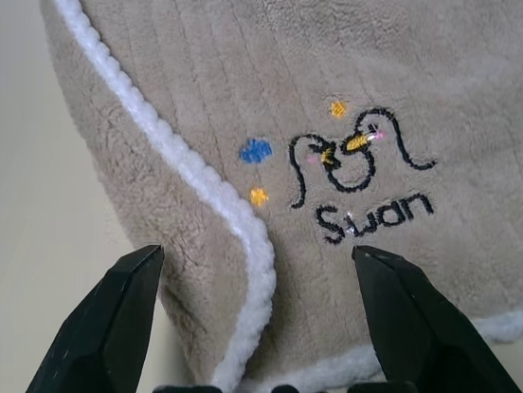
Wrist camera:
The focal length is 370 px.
> distance camera the small embroidered motif at (256, 151)
Report lengths in inches. Digits only.
5.4
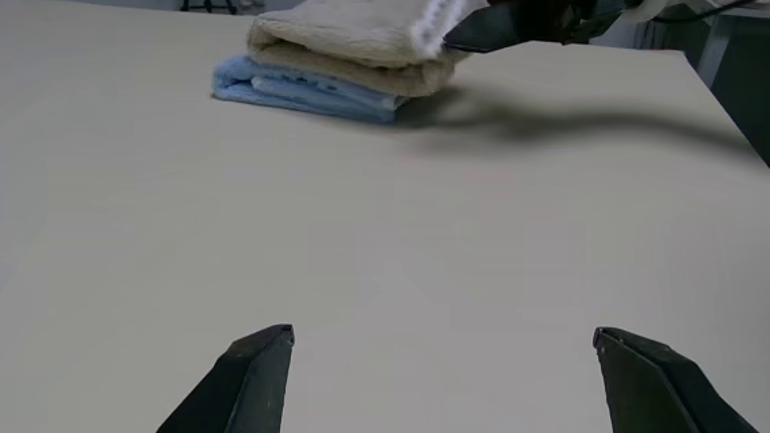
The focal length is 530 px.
> distance camera the blue towel
Report lengths in inches. Digits only.
18.5
